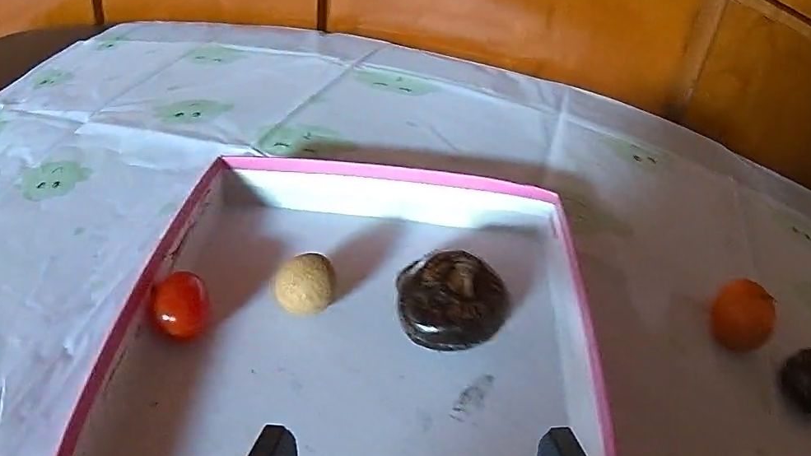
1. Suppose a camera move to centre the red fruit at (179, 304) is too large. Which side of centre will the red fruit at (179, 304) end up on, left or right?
right
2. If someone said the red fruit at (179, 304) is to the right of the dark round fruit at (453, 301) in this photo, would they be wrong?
yes
